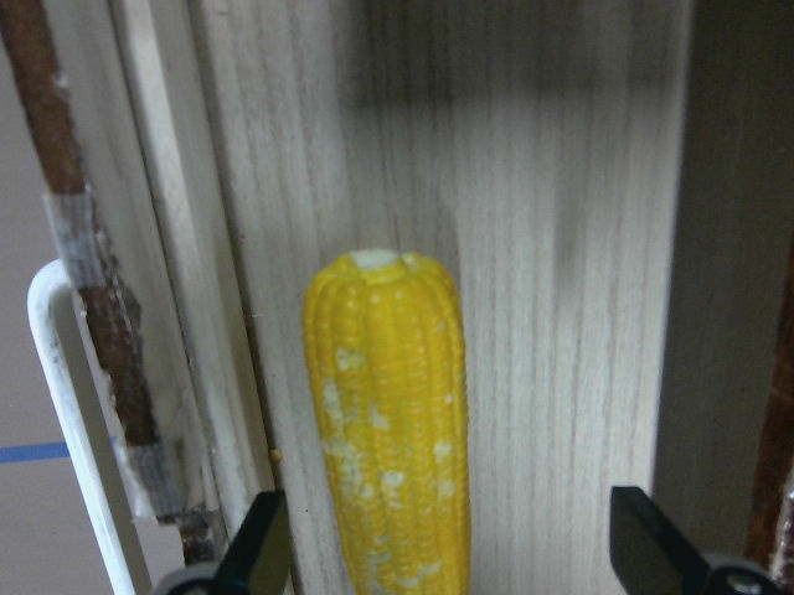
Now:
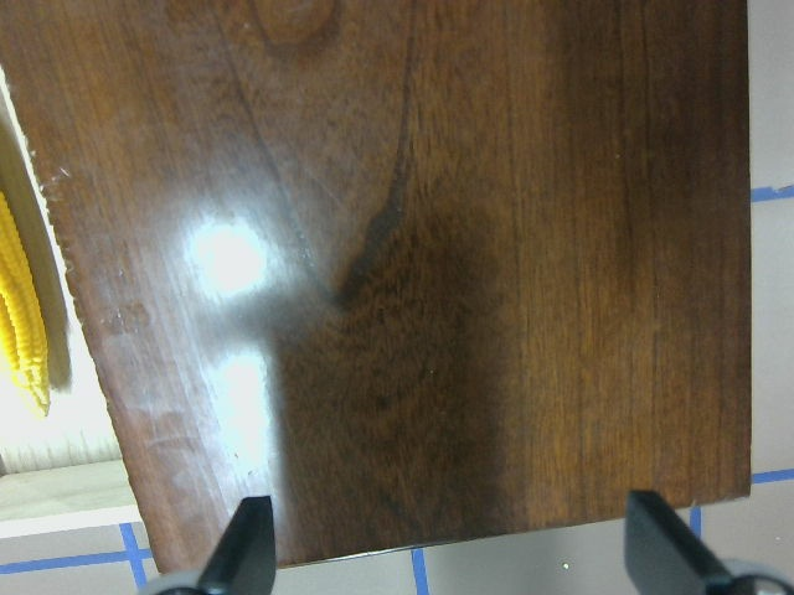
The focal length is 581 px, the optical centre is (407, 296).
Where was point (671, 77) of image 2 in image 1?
out of view
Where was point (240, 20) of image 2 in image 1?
out of view
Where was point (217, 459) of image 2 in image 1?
out of view
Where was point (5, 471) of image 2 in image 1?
out of view
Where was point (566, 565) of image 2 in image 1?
out of view
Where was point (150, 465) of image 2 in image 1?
out of view
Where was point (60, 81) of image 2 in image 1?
out of view
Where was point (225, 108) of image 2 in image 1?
out of view
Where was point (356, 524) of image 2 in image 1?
out of view
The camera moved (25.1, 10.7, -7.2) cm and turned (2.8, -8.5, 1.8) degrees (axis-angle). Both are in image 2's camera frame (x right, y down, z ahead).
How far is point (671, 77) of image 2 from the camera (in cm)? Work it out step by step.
Same point in image 1: out of view, so can't triangulate
Depth by eye ~ 19.5 cm
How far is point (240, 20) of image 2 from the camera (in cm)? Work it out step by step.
Same point in image 1: out of view, so can't triangulate
Depth by eye ~ 19.1 cm
